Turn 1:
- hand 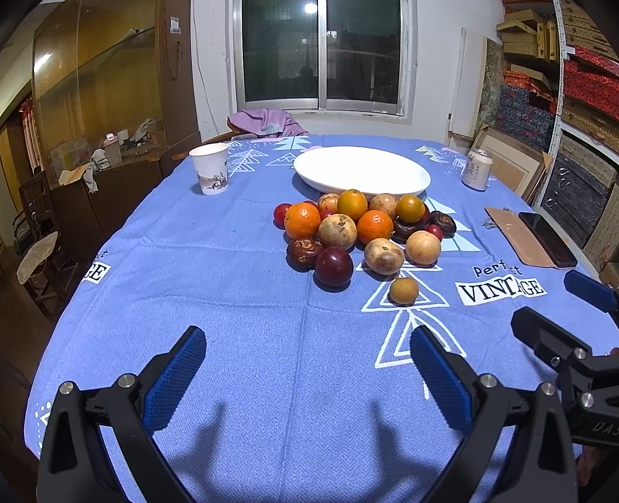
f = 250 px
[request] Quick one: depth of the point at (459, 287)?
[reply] 25 centimetres
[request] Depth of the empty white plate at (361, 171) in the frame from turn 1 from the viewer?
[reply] 49 centimetres
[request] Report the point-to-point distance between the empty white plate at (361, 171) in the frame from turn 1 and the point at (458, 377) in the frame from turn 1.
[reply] 47 centimetres
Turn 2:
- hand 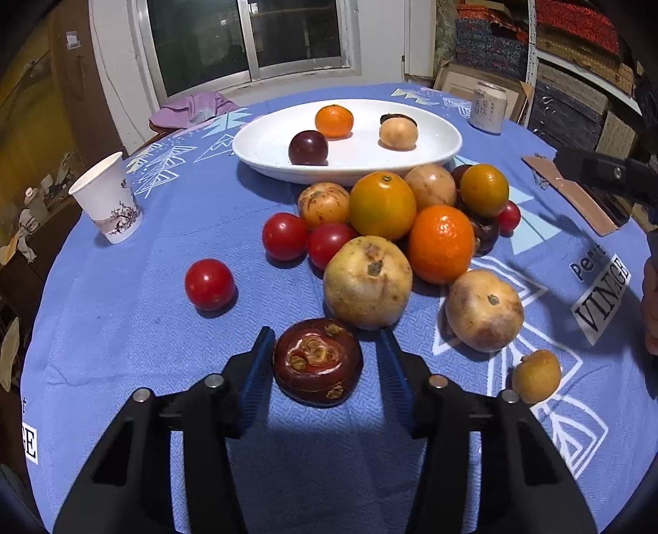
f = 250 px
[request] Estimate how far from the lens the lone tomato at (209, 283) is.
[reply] 13 centimetres
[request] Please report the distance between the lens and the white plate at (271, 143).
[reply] 28 centimetres
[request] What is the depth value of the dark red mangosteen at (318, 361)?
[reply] 10 centimetres
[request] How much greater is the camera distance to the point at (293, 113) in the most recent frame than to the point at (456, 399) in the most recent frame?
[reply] 25 centimetres
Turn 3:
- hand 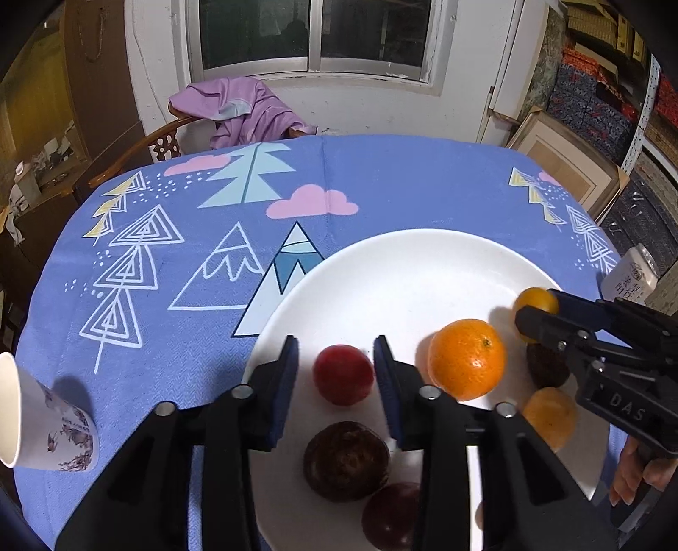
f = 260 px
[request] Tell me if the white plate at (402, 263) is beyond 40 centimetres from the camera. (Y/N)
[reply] N
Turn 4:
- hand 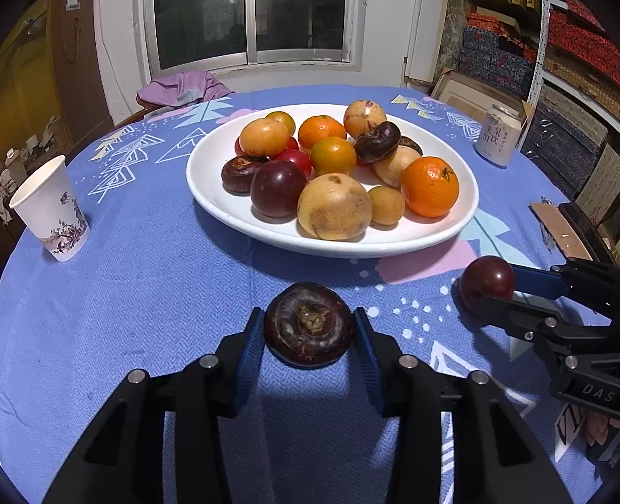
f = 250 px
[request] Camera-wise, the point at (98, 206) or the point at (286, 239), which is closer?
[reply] the point at (286, 239)
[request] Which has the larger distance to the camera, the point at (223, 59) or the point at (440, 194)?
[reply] the point at (223, 59)
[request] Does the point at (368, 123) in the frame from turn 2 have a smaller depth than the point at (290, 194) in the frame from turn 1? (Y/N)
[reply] Y
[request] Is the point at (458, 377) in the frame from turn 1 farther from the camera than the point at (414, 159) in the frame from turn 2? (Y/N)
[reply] N
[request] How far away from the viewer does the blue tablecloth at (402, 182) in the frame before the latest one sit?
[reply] 28 centimetres
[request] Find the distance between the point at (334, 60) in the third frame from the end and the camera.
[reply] 111 centimetres
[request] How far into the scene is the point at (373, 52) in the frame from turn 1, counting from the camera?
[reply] 121 centimetres
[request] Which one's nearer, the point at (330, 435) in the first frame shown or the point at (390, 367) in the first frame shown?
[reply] the point at (330, 435) in the first frame shown
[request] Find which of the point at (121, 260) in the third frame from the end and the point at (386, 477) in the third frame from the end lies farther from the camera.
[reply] the point at (121, 260) in the third frame from the end
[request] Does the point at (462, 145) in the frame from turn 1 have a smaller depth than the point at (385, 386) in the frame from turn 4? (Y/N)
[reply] N
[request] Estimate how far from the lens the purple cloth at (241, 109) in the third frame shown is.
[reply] 64 centimetres
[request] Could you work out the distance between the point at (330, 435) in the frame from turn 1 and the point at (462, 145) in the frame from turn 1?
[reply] 191 centimetres
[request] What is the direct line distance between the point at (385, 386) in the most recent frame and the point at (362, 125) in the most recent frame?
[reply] 21 centimetres
